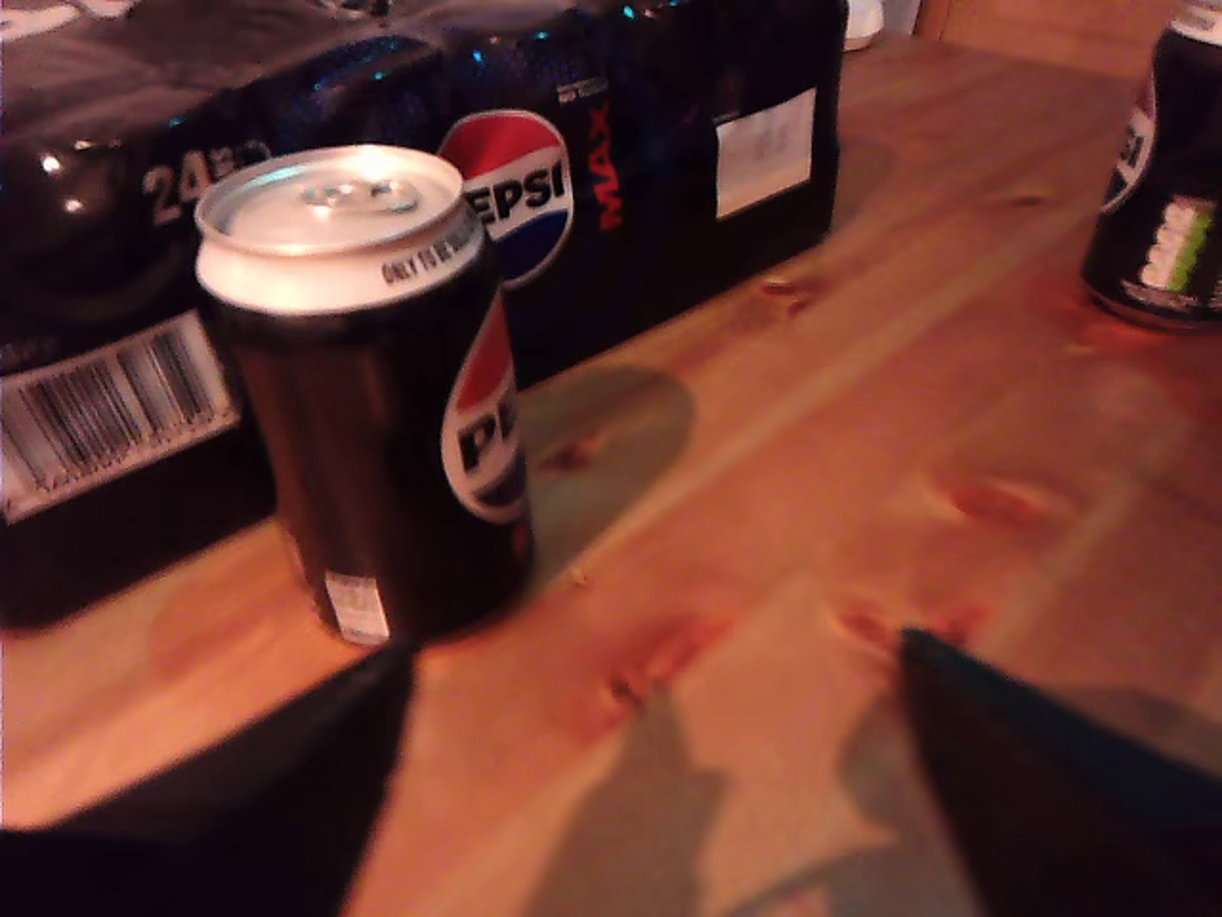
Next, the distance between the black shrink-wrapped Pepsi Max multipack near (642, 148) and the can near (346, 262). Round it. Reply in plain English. distance from the black shrink-wrapped Pepsi Max multipack near (642, 148) to the can near (346, 262) is roughly 7 in
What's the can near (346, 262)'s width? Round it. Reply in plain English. The width of the can near (346, 262) is 2 in.
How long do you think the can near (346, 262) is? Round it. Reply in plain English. The length of the can near (346, 262) is about 5 in.
